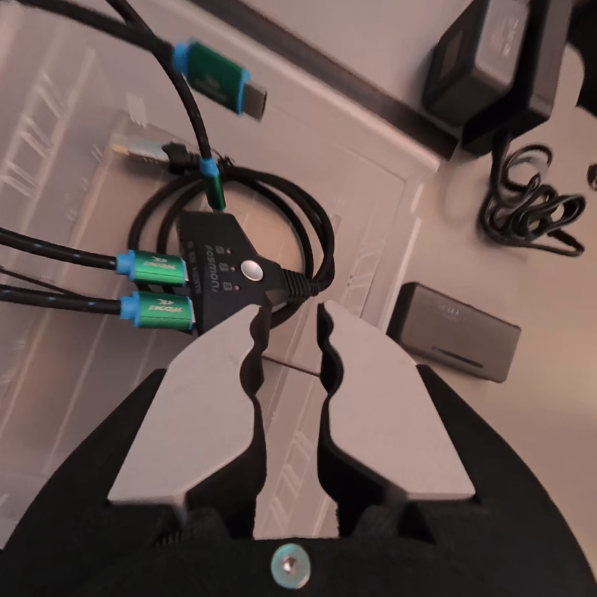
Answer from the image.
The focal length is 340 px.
Now find how far the pale tabletop at 549,472 is from the black power adapter at 501,59. Reply in plain English.
The direct distance between the black power adapter at 501,59 and the pale tabletop at 549,472 works out to 41.7 cm.
Is the pale tabletop at 549,472 farther from the camera than pixel 234,260, or is it the other way around? Reply in plain English.
In this photo, of the pale tabletop at 549,472 and pixel 234,260, the more distant one is the pale tabletop at 549,472.
What's the 3D distance the small grey dock at 457,340 to pixel 504,120? Reply in plain English.
Pixel 504,120 lies at a distance from the small grey dock at 457,340 of about 18.5 cm.
Tell me how far into the scene pixel 27,353 sits, measured from the camera. Reply in plain English.
Pixel 27,353 sits 22.8 cm from the camera.
Can you tell if the black power adapter at 501,59 is more than 40 cm away from the camera? Yes or no?
no
Is pixel 504,120 in front of pixel 508,439, as seen from the camera? Yes or no?
yes
How far off is the small grey dock at 457,340 from whoever took this picture? Reply in plain English.
The small grey dock at 457,340 has a depth from the camera of 30.5 cm.
